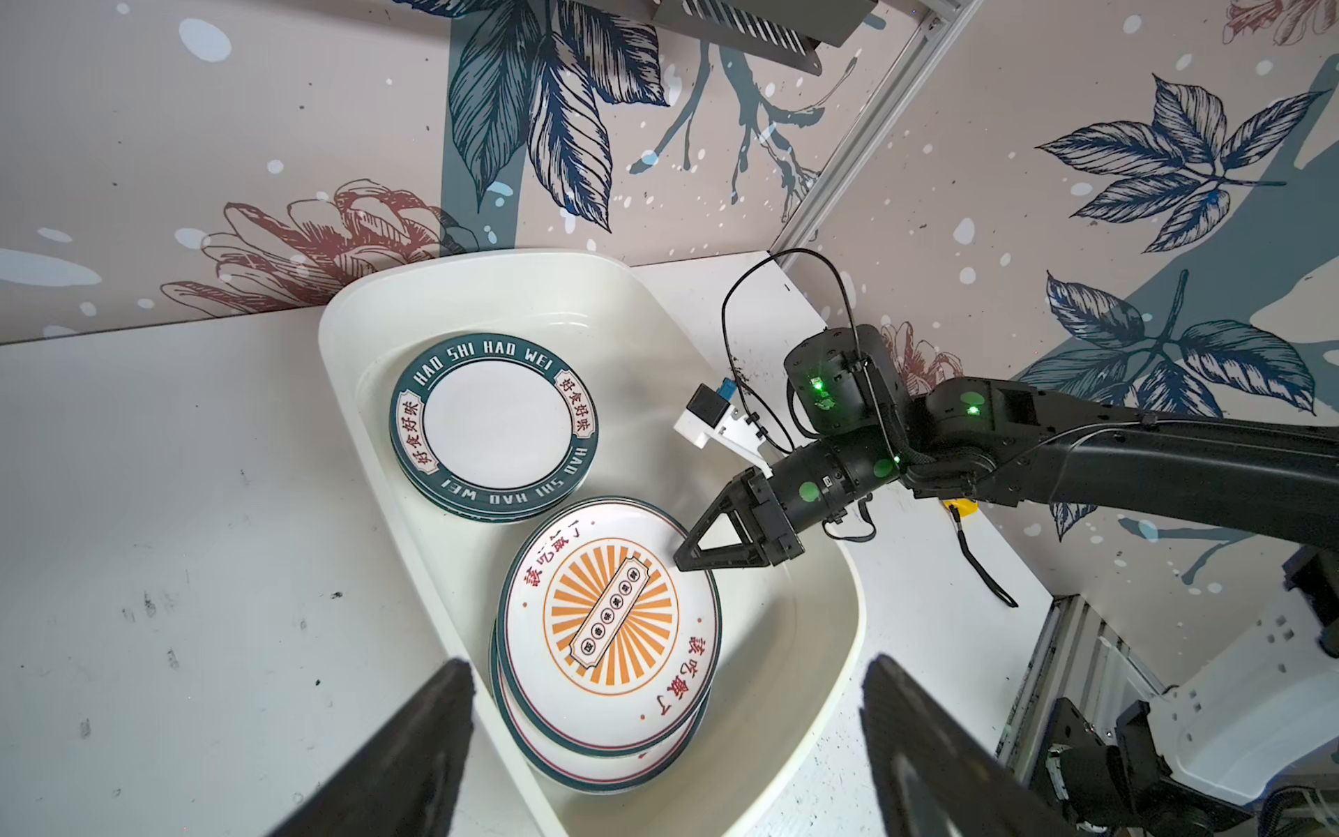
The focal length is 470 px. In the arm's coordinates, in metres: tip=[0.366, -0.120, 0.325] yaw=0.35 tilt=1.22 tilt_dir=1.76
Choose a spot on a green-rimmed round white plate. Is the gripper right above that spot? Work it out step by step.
Green-rimmed round white plate: pixel (588, 774)
Going straight down, the gripper lands at: (499, 780)
Offset right in the picture ~ 0.065 m
Offset up in the picture ~ 0.010 m
Picture right, in the arm's axes = (cos(yaw), sin(yaw)) = (cos(0.35), sin(0.35)) = (0.939, 0.343)
Picture up, in the arm's axes = (-sin(yaw), cos(yaw)) = (-0.343, 0.939)
Move = offset right * picture right + offset up * picture up = 0.065 * (0.939, 0.343) + 0.010 * (-0.343, 0.939) = (0.058, 0.032) m
Target = tip + move = (0.366, -0.120) + (0.058, 0.032) = (0.424, -0.088) m
Distance to move = sqrt(0.058**2 + 0.032**2) = 0.066 m
Lined up (within 0.02 m)? 0.066 >= 0.02, so no
